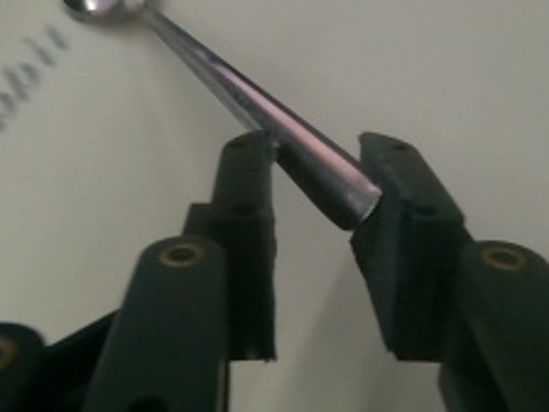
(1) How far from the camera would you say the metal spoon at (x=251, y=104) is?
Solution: It's roughly 5.5 in from the lens.
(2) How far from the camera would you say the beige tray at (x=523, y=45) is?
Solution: It's roughly 6.1 in from the lens.
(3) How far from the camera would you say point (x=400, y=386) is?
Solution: It's roughly 5.3 in from the lens.
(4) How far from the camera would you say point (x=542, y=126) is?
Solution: It's roughly 5.8 in from the lens.
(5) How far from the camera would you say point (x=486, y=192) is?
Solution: It's roughly 5.7 in from the lens.
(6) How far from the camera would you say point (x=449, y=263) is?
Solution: It's roughly 3.3 in from the lens.
